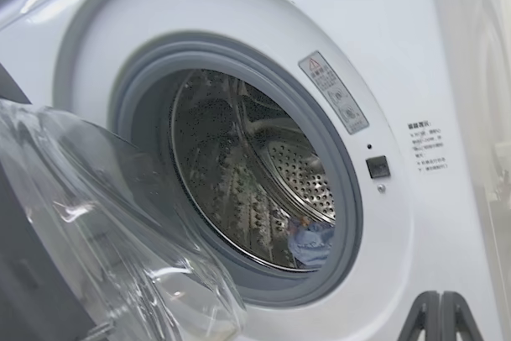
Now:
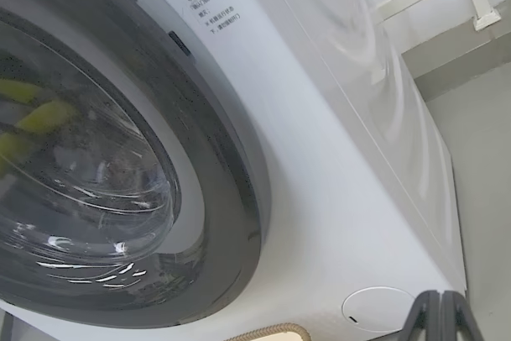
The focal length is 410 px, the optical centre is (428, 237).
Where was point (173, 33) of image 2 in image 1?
[384, 157]
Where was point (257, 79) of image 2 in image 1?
[436, 212]
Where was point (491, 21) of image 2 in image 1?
out of view
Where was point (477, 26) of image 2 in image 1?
out of view
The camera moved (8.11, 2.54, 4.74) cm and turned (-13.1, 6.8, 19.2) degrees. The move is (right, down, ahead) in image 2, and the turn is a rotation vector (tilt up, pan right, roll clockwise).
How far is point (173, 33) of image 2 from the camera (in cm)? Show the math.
Same point in image 1: (384, 157)
Lens distortion: too large to triangulate
Depth by eye ≈ 30.6 cm
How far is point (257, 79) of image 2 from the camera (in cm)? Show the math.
Same point in image 1: (436, 212)
Lens distortion: small
Corrected for the turn = (436, 212) rotated by (13.1, -6.8, -19.2) degrees = (362, 123)
Disparity in x = 362 − 257 = 105 px
Pixels from centre = 362 − 428 = -66 px
Depth = (focal length × move right − pixels from centre × move ahead) / disparity = (410 × 8.11 − (-66) × 4.74) / 105 = (3325.1 − (-312.84)) / 105 = 3637.94 / 105 = 34.6 cm
